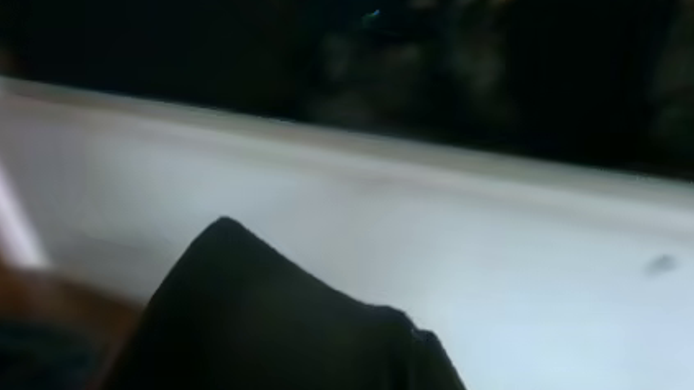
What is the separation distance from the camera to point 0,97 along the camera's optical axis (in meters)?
0.84

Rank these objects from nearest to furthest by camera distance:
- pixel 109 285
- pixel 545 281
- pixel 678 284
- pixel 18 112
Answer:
pixel 678 284
pixel 545 281
pixel 18 112
pixel 109 285

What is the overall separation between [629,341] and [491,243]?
0.18 meters

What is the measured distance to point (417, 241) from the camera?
61.6cm

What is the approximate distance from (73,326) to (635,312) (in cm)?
87.7

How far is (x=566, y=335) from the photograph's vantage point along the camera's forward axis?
589mm

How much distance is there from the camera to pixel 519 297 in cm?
59.3

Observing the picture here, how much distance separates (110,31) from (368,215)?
489mm

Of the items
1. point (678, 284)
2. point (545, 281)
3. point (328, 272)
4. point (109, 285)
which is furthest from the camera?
point (109, 285)

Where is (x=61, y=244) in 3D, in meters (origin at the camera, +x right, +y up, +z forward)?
(-0.499, -0.086, 0.989)

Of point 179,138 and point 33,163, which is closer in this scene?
point 179,138

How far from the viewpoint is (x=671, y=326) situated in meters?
0.52

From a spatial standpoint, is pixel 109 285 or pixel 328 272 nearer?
pixel 328 272

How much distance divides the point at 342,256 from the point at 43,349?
42.9 centimetres

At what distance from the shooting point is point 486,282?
60.2 cm

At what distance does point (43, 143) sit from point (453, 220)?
0.65 metres

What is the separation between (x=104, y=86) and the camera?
0.84 m

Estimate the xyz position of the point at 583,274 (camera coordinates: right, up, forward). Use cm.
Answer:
(24.7, -8.3, 53.9)

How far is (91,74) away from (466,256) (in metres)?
0.65

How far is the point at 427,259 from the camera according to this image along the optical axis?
2.049ft

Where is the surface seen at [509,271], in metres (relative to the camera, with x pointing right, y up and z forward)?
(0.180, -0.084, 0.579)

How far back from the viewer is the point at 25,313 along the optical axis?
997 millimetres

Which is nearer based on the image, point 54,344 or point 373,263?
point 373,263
